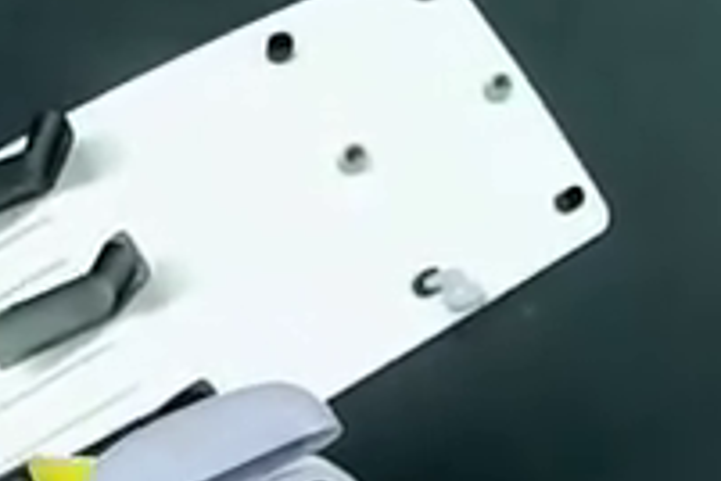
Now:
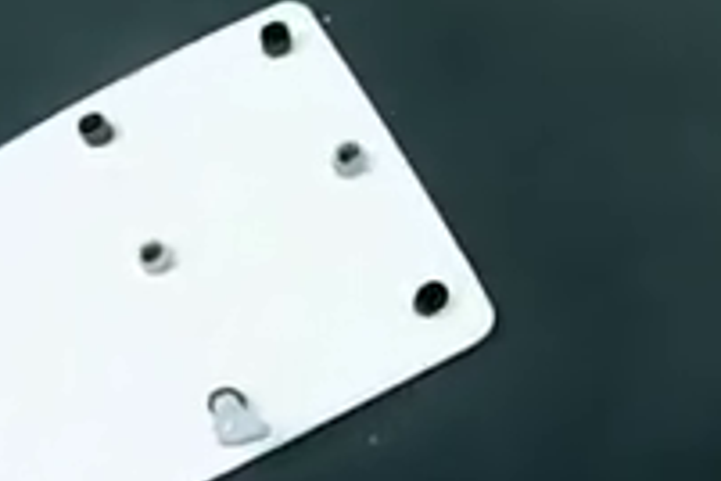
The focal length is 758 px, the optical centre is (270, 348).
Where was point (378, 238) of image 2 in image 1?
[524, 152]
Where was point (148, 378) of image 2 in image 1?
[358, 263]
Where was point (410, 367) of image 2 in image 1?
[558, 252]
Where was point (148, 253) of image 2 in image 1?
[350, 155]
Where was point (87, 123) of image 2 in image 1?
[276, 41]
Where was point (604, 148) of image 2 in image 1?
[666, 91]
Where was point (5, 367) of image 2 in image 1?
[214, 259]
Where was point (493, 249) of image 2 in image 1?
[605, 165]
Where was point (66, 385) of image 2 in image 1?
[278, 273]
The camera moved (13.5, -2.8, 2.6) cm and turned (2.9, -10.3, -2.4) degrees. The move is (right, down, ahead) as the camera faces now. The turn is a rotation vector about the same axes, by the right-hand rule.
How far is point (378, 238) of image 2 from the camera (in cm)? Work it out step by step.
Same point in image 1: (524, 152)
Lens distortion: too large to triangulate
Depth by eye ≈ 27.3 cm
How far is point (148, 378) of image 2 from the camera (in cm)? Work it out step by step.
Same point in image 1: (358, 263)
Lens distortion: small
Without the rotation = (358, 263) rotated by (-2.9, 10.3, 2.4) degrees = (503, 306)
Disparity in x = 503 − 148 = 355 px
Pixels from centre = 503 − 270 = 233 px
Depth = (focal length × move right − pixels from centre × move ahead) ÷ disparity = (758 × 13.5 − 233 × 2.6) ÷ 355 = (10233 − 605.8) ÷ 355 = 9627.2 ÷ 355 = 27.1 cm
